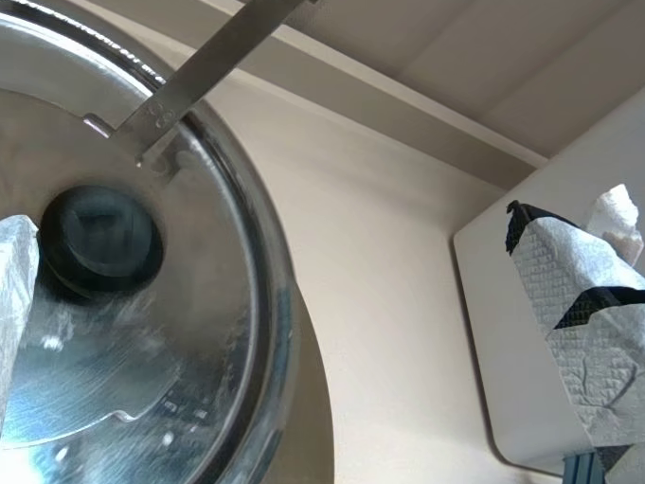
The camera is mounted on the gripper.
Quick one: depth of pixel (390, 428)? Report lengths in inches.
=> 11.4 inches.
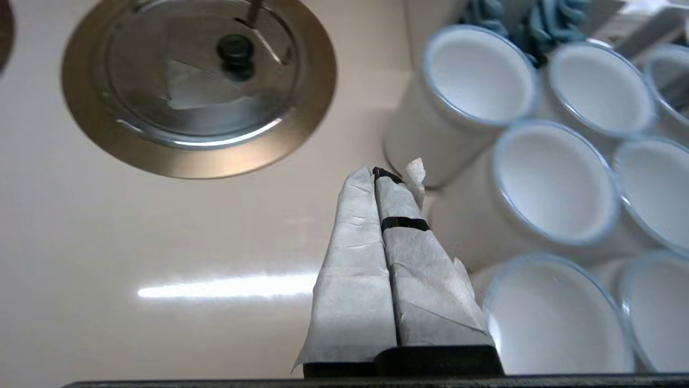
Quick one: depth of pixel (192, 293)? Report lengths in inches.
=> 12.3 inches.
